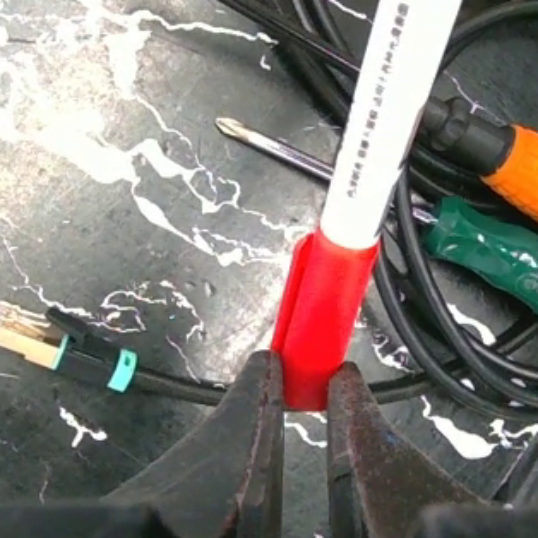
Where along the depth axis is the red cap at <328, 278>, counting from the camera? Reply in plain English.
In this image, the depth of the red cap at <328, 278> is roughly 12.8 cm.
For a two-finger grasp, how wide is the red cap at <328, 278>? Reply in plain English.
Width-wise, the red cap at <328, 278> comes in at 1.4 cm.
